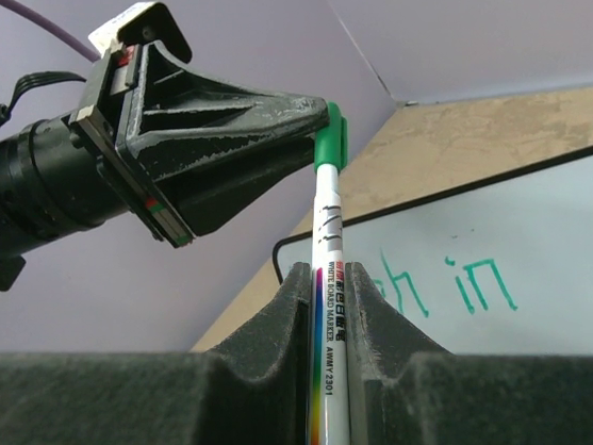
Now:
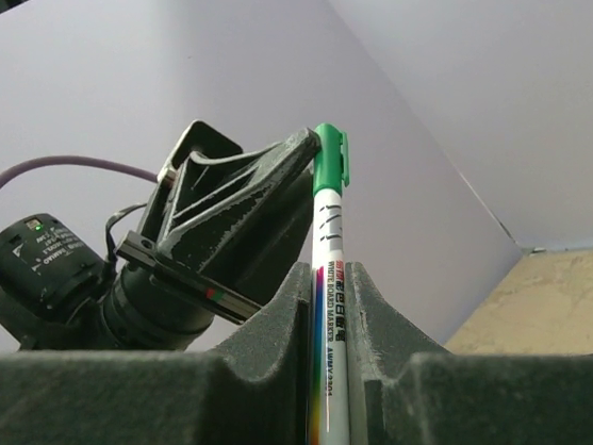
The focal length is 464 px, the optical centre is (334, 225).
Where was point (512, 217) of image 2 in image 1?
[389, 69]
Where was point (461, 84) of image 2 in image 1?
out of view
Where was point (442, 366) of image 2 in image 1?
on the gripper
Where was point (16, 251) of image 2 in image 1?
moved
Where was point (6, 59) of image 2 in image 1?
out of view
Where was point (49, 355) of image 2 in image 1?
on the gripper
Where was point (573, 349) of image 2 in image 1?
[438, 192]
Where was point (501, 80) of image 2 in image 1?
out of view
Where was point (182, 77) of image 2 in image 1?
out of view
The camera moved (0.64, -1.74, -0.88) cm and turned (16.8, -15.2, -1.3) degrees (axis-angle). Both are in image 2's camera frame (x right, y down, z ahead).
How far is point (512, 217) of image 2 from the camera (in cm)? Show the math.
Match in image 1: (389, 69)
Lens distortion: small
With the camera's turn undone = (389, 69) rotated by (-16.8, 15.2, 1.3) degrees = (517, 208)
Shift in y = 208 - 217 = -9 px, too small to triangulate
Estimated depth ≈ 91.1 cm
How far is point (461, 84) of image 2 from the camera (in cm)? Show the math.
Match in image 1: out of view, so can't triangulate
Estimated depth ≈ 78.0 cm
